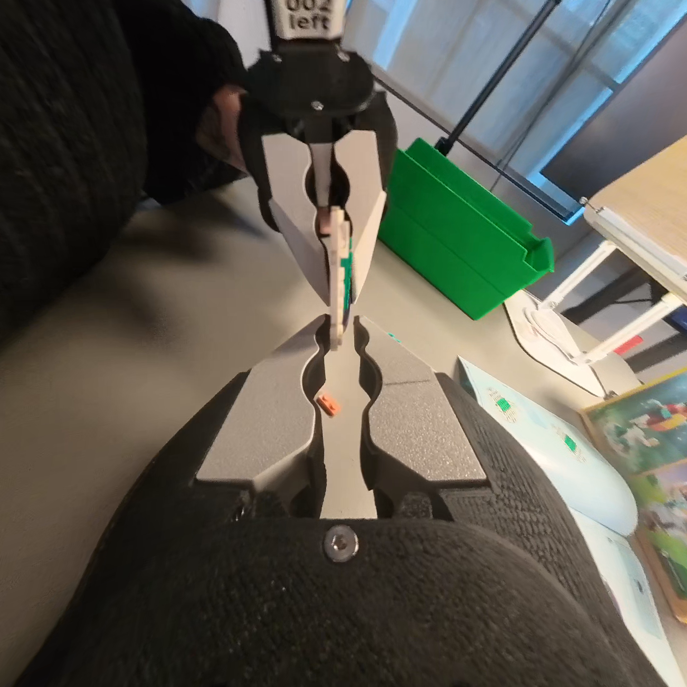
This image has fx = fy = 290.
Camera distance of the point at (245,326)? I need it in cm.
It's 20.6 centimetres away.
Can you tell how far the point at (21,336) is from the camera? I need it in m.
About 0.140 metres.
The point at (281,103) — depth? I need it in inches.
6.4 inches, roughly.
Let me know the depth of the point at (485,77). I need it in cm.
The camera is 203.7 centimetres from the point at (485,77).
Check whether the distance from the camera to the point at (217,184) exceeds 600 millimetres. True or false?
false
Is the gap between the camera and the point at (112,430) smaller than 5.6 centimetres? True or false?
false
